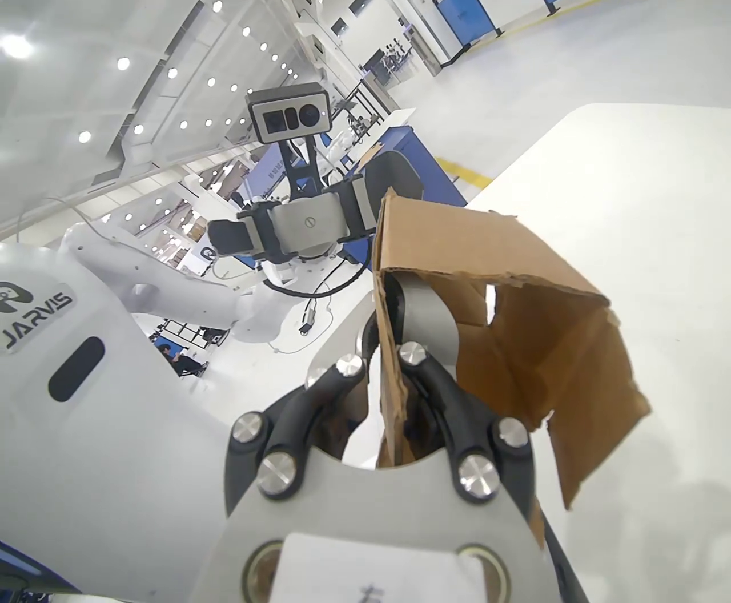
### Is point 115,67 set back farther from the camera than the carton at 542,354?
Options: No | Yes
Yes

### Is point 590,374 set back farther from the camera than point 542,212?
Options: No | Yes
No

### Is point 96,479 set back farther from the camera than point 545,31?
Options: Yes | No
No

